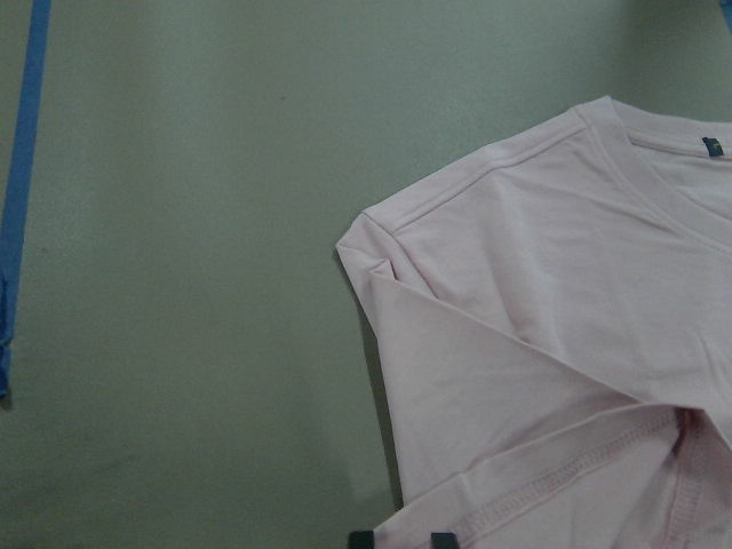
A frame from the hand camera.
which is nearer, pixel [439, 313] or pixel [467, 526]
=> pixel [467, 526]
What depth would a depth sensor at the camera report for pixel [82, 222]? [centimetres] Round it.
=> 23
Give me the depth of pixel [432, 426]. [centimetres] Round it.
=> 21
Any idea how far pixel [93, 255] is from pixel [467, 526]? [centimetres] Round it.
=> 19
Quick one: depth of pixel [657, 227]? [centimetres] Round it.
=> 26
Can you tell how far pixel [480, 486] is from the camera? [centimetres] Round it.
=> 20
